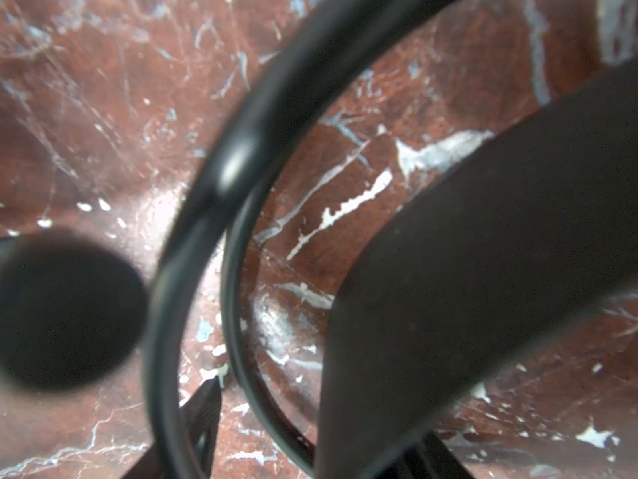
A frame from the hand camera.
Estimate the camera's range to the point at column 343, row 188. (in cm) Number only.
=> 7.3
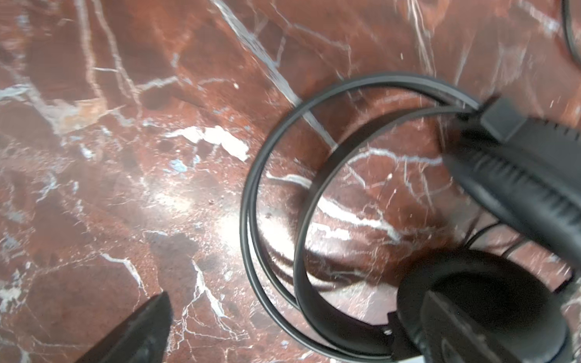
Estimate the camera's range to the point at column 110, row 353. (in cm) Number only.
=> 6.8
